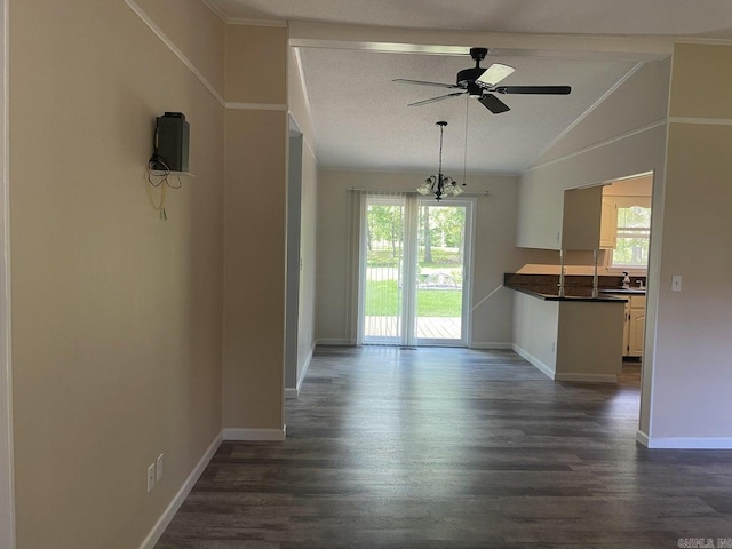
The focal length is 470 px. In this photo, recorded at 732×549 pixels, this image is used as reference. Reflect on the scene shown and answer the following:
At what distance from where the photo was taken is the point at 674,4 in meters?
2.84

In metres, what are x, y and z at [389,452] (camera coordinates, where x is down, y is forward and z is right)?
(1.25, 3.27, 0.16)

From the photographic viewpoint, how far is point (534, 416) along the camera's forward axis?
4.05 m

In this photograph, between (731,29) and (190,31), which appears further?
(731,29)

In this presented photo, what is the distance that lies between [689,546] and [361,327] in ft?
15.3

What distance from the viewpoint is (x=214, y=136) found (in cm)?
304

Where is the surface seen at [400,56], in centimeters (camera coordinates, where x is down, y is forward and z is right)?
(-177, 379, 28)

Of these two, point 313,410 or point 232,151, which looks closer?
point 232,151

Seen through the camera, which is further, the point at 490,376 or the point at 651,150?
the point at 490,376

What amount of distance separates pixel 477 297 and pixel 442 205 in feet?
4.68

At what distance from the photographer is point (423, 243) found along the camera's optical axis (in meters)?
6.63

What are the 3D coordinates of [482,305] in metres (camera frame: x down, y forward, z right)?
(0.45, 6.74, 1.68)

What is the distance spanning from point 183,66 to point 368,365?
3.96 meters

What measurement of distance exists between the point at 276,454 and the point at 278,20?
2.98 metres

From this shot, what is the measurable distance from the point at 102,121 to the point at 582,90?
4093 mm

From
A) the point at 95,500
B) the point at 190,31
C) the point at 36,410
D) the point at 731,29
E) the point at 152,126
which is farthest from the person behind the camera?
the point at 731,29

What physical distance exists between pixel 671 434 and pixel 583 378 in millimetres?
1707

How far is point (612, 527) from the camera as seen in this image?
8.07 ft

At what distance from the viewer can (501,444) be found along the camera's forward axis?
3457 millimetres

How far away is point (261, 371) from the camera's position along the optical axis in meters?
3.38

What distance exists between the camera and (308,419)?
3855 mm

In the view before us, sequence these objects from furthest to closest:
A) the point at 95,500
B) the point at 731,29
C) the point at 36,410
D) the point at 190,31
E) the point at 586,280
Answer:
the point at 586,280, the point at 731,29, the point at 190,31, the point at 95,500, the point at 36,410

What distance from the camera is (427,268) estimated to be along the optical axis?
6.66 m
